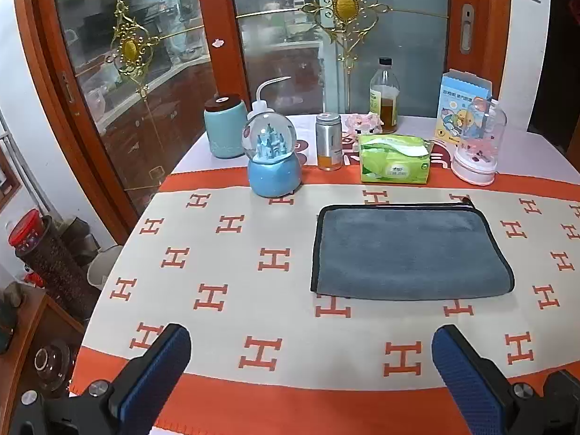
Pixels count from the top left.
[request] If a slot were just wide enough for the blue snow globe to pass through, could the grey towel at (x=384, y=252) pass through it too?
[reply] No
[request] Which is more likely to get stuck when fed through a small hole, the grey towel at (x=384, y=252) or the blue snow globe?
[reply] The grey towel
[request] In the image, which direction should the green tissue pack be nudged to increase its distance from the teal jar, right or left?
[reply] Right
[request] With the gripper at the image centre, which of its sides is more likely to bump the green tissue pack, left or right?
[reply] Right
